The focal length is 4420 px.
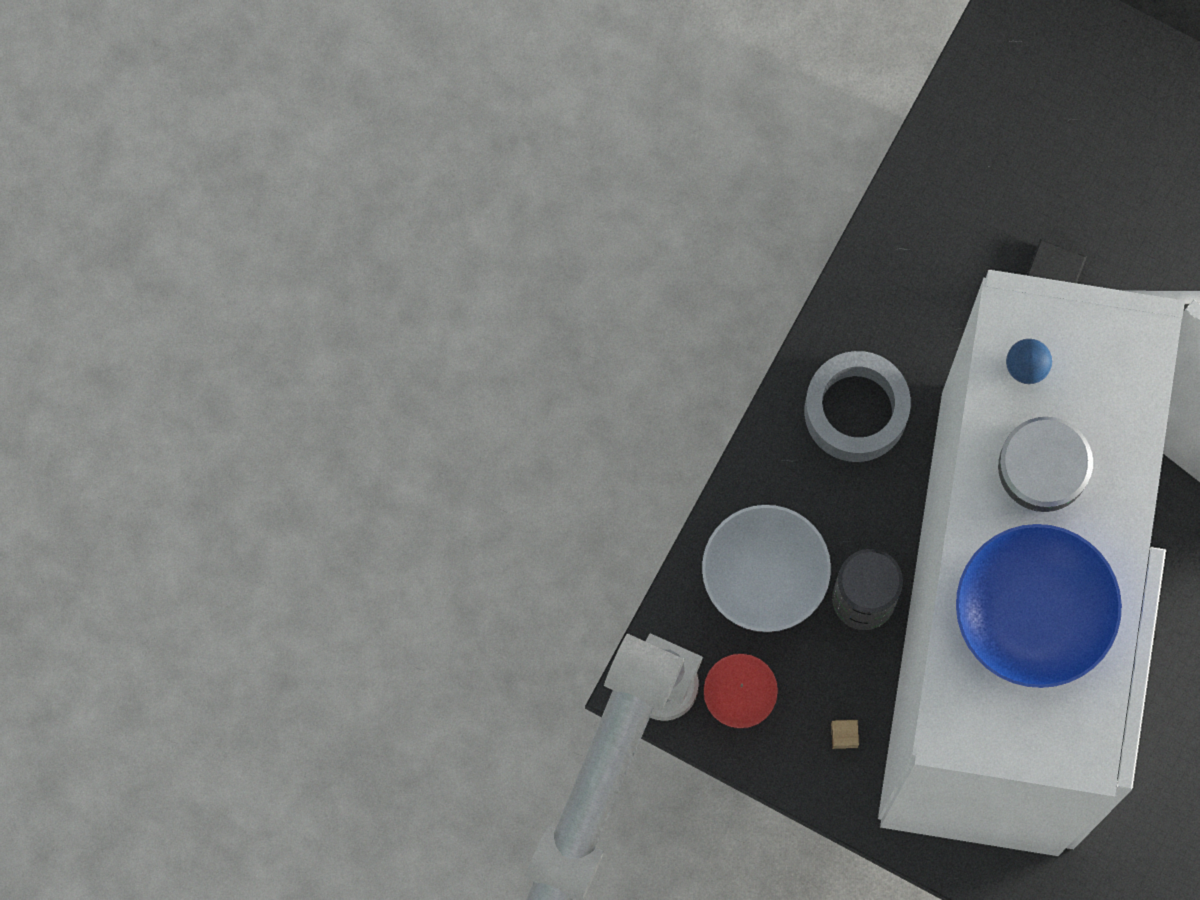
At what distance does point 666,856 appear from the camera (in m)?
5.44

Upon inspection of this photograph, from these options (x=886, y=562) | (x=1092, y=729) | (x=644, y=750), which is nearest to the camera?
(x=1092, y=729)

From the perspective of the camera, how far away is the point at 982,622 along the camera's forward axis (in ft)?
13.36

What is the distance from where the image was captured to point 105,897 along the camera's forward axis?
5.43m

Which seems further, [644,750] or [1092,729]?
[644,750]

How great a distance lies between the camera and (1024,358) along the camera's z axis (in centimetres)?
408.9

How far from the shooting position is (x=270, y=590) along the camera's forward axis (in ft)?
18.06

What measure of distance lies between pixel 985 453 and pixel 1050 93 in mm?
728

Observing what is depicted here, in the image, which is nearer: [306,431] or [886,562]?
[886,562]

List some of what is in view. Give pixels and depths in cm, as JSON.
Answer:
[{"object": "can", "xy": [1045, 464], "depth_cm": 407.7}]

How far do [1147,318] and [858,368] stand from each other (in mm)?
542

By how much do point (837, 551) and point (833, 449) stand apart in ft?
0.35

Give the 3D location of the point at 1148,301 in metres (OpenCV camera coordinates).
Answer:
(0.514, -0.139, 4.142)

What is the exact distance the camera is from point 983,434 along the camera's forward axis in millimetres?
4118

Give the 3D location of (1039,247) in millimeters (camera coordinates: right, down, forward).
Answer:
(463, -213, 4655)

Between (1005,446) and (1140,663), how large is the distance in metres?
0.23

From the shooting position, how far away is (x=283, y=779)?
545.8 centimetres

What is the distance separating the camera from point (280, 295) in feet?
18.30
